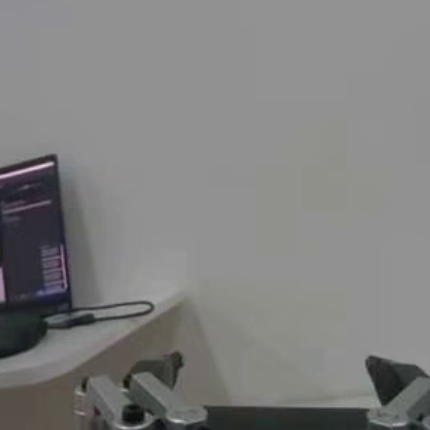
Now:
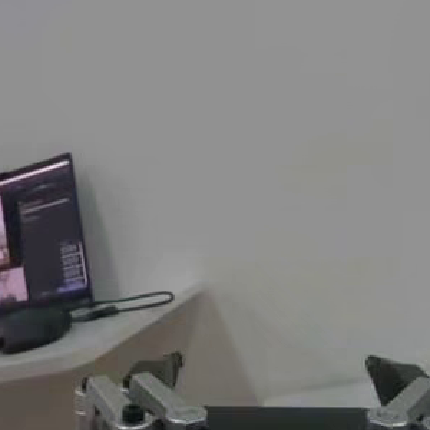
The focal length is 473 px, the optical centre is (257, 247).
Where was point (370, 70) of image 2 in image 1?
[361, 87]
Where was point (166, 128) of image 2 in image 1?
[155, 134]
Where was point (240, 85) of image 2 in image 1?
[230, 95]
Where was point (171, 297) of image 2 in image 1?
[150, 307]
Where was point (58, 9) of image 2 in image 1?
[49, 8]
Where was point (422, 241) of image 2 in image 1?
[406, 260]
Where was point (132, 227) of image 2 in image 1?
[115, 232]
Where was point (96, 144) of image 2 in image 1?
[83, 146]
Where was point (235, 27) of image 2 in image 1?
[228, 37]
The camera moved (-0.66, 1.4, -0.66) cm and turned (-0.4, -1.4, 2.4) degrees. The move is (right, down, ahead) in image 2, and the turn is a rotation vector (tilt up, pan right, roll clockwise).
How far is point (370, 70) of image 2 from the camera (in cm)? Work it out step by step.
Same point in image 1: (361, 87)
Lens distortion: small
With the camera's turn undone = (361, 87) rotated by (0.4, 1.4, -2.4) degrees = (367, 78)
Parallax in y = 78 - 70 = 8 px, too small to triangulate
Depth by eye ≈ 67.1 cm
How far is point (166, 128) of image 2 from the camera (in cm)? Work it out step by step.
Same point in image 1: (155, 134)
Lens distortion: small
With the camera's turn undone = (155, 134) rotated by (0.4, 1.4, -2.4) degrees = (162, 135)
Parallax in y = 135 - 128 = 7 px, too small to triangulate
Depth by eye ≈ 76.2 cm
